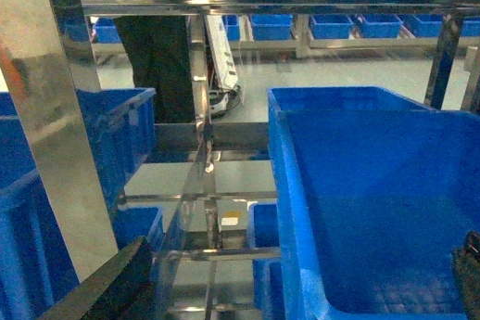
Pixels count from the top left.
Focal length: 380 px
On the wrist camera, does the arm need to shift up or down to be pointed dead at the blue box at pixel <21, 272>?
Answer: Shift down.
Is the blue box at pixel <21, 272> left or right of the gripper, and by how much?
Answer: Approximately 26.1 cm left.
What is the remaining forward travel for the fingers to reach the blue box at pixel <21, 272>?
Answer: 19.2 cm.
